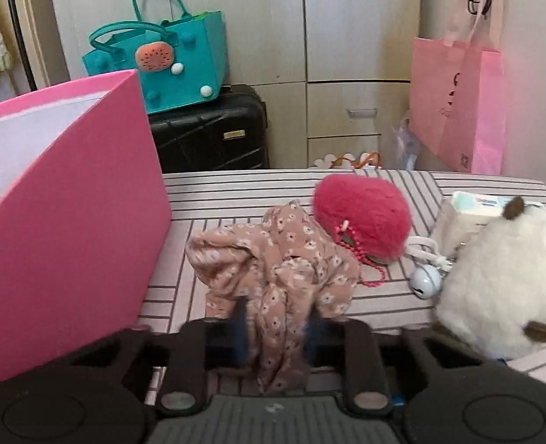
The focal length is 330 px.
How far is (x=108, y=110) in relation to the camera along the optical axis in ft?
0.447

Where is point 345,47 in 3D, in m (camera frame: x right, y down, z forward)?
(0.204, -0.494, 0.824)

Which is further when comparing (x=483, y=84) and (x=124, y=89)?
(x=483, y=84)

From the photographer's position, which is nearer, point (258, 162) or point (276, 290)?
point (276, 290)

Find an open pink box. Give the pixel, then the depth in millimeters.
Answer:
(48, 243), 96 millimeters

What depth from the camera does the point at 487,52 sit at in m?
0.426

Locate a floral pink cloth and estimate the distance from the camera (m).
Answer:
(268, 265), 0.155 m

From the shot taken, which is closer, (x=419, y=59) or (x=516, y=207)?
(x=516, y=207)

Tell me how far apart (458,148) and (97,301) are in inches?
26.02

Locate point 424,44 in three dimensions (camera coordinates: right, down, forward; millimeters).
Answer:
(354, -417, 629)

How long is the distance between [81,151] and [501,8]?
2.325ft

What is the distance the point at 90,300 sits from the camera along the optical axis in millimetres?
122

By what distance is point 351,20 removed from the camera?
0.769 m

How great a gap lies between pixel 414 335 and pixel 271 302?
62mm

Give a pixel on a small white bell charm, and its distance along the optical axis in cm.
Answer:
(424, 281), 16.5 cm

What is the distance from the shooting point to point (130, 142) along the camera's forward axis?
0.529 ft

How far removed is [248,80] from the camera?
2.853 ft

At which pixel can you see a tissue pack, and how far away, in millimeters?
(470, 212), 166 millimeters

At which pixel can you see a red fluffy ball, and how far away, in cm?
[360,217], 17.8 cm

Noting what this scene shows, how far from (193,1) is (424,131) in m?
0.674

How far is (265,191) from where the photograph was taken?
252 millimetres

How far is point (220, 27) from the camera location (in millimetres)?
717
